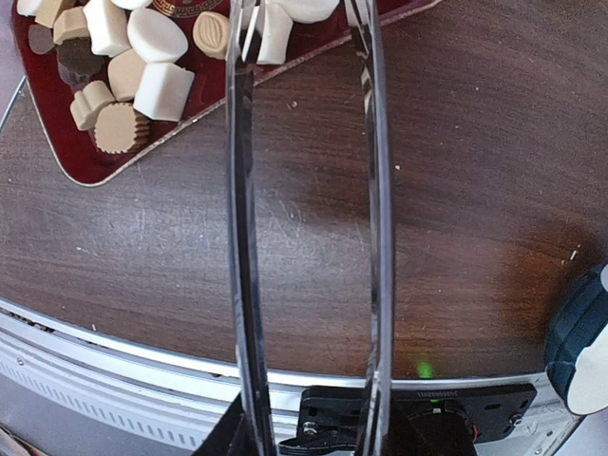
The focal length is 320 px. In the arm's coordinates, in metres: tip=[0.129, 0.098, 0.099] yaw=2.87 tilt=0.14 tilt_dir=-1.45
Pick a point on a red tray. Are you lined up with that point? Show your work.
Red tray: pixel (89, 166)
Spot straight below the gripper: (321, 274)
Error right in the picture ≈ -0.136 m
Error up in the picture ≈ 0.070 m
Picture right, in the arm's axes = (cos(yaw), sin(yaw)) = (cos(2.87), sin(2.87)) = (-0.963, 0.268)
Picture up, in the arm's axes = (-sin(yaw), cos(yaw)) = (-0.268, -0.963)
Move = error right × picture right + error up × picture up = -0.136 × (-0.963, 0.268) + 0.070 × (-0.268, -0.963) = (0.112, -0.104) m
Goal = tip + move = (0.129, 0.098) + (0.112, -0.104) = (0.241, -0.006) m
Distance to move = √(0.112² + (-0.104)²) = 0.153 m
Lined up (within 0.02 m)? 0.153 ≥ 0.02, so no
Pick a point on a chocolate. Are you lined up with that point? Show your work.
Chocolate: pixel (79, 66)
Spot straight below the gripper: (321, 274)
Error right in the picture ≈ -0.127 m
Error up in the picture ≈ 0.128 m
Picture right, in the arm's axes = (cos(yaw), sin(yaw)) = (cos(2.87), sin(2.87)) = (-0.963, 0.268)
Picture up, in the arm's axes = (-sin(yaw), cos(yaw)) = (-0.268, -0.963)
Move = error right × picture right + error up × picture up = -0.127 × (-0.963, 0.268) + 0.128 × (-0.268, -0.963) = (0.088, -0.157) m
Goal = tip + move = (0.129, 0.098) + (0.088, -0.157) = (0.217, -0.059) m
Distance to move = √(0.088² + (-0.157)²) = 0.180 m
Lined up (within 0.02 m)? 0.180 ≥ 0.02, so no
